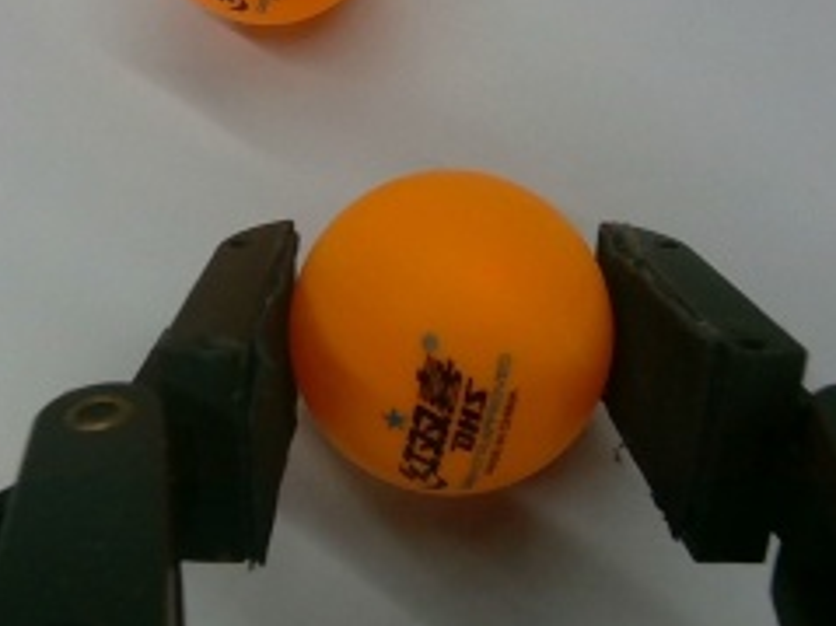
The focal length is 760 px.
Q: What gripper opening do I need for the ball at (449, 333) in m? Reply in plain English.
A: Maybe 0.033m.
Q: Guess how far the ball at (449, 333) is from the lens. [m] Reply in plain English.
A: Looks like 0.069m.
